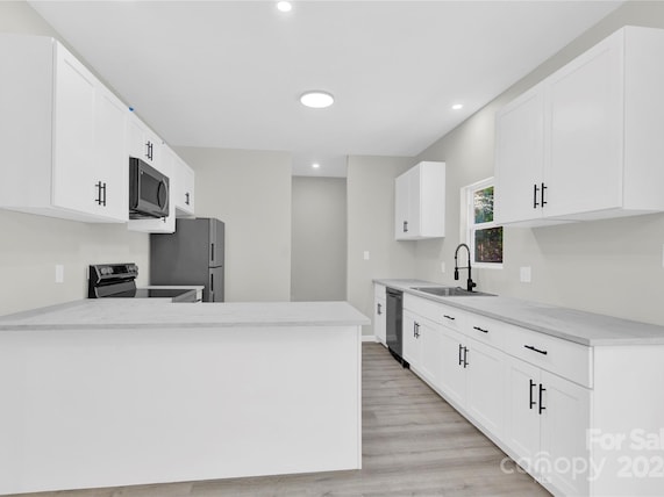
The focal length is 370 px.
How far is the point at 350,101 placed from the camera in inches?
135

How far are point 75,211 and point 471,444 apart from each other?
282 cm

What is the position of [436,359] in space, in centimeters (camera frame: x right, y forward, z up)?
(92, 321, -98)

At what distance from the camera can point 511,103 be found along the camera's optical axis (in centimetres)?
255

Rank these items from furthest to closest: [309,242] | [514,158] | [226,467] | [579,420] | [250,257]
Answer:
[309,242], [250,257], [514,158], [226,467], [579,420]

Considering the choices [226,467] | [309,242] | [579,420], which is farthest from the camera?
[309,242]

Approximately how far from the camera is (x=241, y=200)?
16.5ft

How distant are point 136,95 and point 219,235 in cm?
173

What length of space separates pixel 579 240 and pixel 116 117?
3.21m

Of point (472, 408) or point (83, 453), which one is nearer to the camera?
point (83, 453)

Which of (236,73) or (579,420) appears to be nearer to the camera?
(579,420)

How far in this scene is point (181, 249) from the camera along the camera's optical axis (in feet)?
13.3

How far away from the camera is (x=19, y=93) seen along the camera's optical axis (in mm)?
1856

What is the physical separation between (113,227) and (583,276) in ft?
11.9

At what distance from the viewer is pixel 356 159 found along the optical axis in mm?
5303

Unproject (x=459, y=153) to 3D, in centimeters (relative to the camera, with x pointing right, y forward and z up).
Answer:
(140, 401, 104)

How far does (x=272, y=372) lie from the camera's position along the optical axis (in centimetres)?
198

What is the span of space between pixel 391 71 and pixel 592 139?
1.55m

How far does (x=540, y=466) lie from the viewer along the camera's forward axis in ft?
6.25

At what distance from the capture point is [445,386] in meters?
3.02

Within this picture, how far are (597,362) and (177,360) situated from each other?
6.56 ft

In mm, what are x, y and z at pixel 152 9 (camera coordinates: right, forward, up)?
(-1064, 2179, 1421)

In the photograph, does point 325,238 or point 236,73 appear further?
point 325,238
